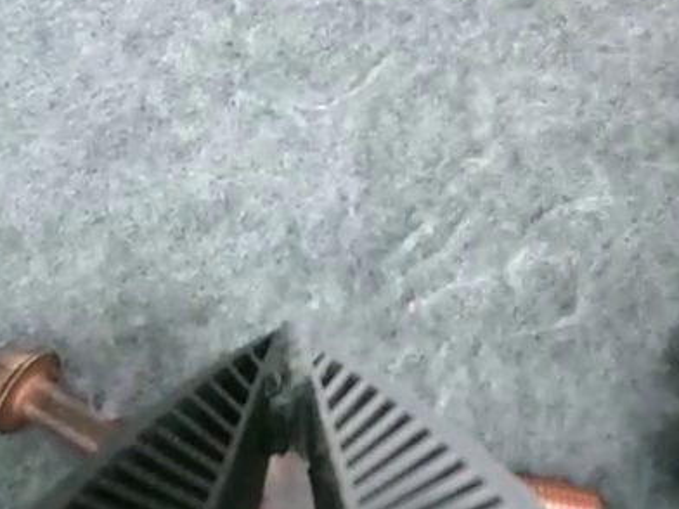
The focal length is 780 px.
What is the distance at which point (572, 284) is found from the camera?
175 mm

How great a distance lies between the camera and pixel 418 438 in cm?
10.0

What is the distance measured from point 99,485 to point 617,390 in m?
0.114

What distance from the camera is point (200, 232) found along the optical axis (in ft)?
0.620

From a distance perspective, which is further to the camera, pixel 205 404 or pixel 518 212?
pixel 518 212

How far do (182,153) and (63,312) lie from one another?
0.049 m

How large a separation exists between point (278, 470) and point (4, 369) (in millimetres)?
64

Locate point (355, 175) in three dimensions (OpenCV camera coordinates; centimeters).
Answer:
(0.4, -1.9, 19.0)

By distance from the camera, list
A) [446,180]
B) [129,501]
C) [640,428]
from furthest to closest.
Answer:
[446,180], [640,428], [129,501]

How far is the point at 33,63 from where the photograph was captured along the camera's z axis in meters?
0.211

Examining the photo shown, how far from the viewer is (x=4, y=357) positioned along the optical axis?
17.4cm

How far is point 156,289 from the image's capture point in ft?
0.608

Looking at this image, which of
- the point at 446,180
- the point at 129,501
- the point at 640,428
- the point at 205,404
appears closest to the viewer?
the point at 129,501

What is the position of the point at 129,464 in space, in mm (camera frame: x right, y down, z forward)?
(-26, 26, 97)

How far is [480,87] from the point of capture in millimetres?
194

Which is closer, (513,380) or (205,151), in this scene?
(513,380)

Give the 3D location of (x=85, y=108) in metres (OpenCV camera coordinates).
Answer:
(-0.067, -0.039, 0.204)

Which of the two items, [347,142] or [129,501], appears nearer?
[129,501]

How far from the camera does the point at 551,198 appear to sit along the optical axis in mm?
182

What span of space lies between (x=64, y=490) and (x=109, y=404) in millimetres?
88

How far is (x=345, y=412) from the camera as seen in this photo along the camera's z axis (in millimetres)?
108

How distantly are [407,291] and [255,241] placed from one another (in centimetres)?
3.8

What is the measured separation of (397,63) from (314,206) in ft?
0.145
